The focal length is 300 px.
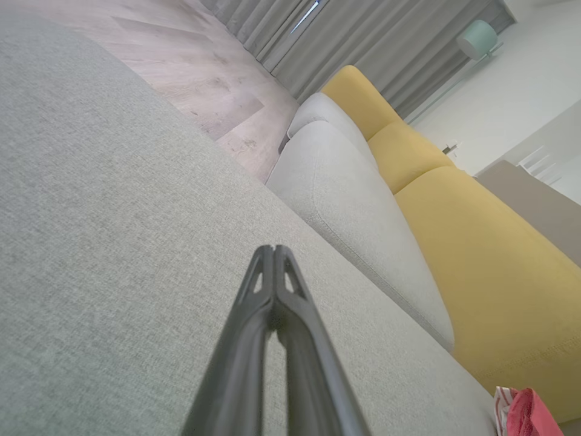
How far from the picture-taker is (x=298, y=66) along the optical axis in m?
3.34

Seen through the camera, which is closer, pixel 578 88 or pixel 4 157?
pixel 4 157

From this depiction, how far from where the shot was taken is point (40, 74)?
0.720 ft

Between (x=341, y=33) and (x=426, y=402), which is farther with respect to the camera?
(x=341, y=33)

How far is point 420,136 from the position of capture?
2088mm

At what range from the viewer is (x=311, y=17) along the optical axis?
3114 millimetres

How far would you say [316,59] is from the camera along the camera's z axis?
329.3 centimetres

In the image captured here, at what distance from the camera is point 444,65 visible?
3.23 m

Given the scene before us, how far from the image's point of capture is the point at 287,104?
2907 millimetres

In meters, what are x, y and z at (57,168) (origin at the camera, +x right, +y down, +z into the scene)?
(-0.144, -0.031, 0.173)

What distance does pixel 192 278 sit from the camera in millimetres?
192

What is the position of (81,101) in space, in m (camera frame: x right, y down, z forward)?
(-0.172, -0.096, 0.233)

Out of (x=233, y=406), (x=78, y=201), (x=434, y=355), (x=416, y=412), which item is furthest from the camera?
(x=434, y=355)

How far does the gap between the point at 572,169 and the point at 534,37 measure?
150.6cm

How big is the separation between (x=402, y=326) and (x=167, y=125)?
390 mm

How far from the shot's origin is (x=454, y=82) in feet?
10.21

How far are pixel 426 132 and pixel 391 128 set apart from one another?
47.8cm

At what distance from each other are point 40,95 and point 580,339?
38.96 inches

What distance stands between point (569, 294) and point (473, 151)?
150.8cm

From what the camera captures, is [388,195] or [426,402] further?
[388,195]

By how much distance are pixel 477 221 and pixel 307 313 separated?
1.21 metres

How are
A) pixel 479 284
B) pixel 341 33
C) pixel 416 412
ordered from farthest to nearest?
pixel 341 33 > pixel 479 284 > pixel 416 412

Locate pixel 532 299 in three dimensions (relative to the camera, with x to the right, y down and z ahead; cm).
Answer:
(60.2, 20.3, 74.9)
